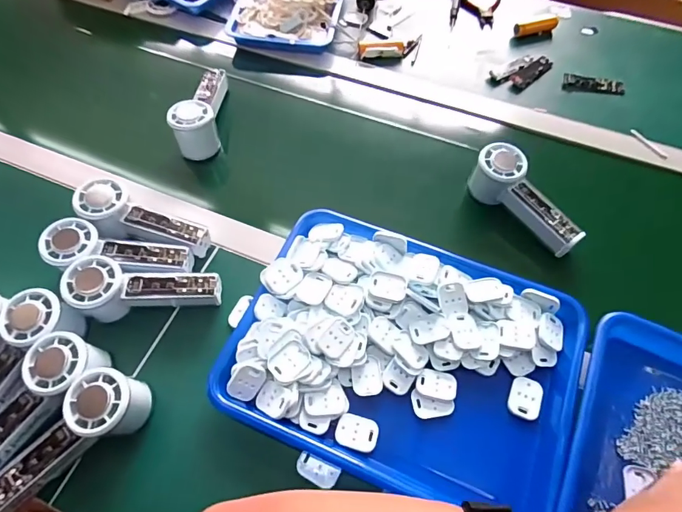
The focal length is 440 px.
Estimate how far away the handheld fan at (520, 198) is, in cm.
53.0
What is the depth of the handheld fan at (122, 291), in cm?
47.8
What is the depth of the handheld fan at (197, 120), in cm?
61.7
